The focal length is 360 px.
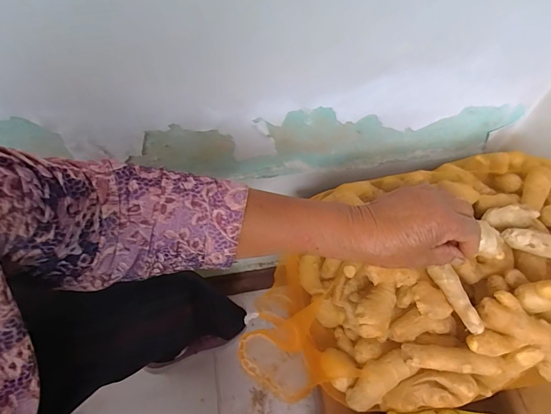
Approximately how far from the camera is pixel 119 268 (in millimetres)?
320

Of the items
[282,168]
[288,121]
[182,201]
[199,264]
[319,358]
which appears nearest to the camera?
[182,201]

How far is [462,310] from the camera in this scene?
363 mm

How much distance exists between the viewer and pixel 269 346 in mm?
833

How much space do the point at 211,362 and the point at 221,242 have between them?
0.616 m

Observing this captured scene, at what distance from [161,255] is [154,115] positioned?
8.15 inches

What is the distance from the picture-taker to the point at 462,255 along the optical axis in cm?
34.0

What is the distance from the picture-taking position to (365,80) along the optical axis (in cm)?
44.5

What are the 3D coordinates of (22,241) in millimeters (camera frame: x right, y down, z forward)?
(-166, 23, 239)

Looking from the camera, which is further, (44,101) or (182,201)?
(44,101)

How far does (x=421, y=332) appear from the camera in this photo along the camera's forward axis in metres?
0.380

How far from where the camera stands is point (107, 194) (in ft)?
0.955

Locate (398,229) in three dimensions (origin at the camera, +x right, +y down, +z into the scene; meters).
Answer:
(0.105, 0.019, 0.301)

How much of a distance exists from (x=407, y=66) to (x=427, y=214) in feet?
0.758

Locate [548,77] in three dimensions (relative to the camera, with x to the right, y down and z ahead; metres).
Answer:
(0.405, -0.191, 0.517)

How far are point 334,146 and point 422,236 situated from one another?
0.870 feet

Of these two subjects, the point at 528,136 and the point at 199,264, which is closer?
the point at 199,264

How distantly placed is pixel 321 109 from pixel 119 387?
2.425 ft

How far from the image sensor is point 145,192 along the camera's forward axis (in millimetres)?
303

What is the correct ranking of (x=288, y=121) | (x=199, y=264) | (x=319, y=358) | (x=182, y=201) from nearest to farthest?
(x=182, y=201) → (x=199, y=264) → (x=319, y=358) → (x=288, y=121)

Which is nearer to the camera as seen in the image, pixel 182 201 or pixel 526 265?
pixel 182 201

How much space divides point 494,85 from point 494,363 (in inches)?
14.96

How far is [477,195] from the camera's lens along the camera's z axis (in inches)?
17.48
